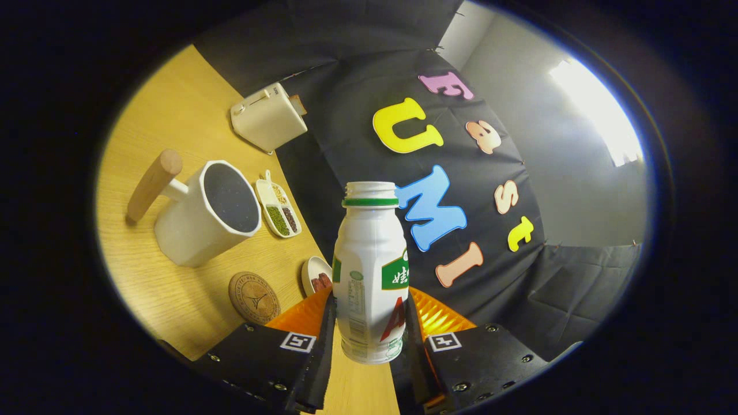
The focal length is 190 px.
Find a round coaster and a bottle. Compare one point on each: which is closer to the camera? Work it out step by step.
Round coaster: pixel (255, 301), depth ≈ 17.5 cm
Bottle: pixel (370, 252), depth ≈ 10.3 cm
Depths: 10.3 < 17.5
Closer to the camera: bottle
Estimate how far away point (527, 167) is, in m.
0.72
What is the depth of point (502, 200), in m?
0.71
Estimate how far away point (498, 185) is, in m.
0.71
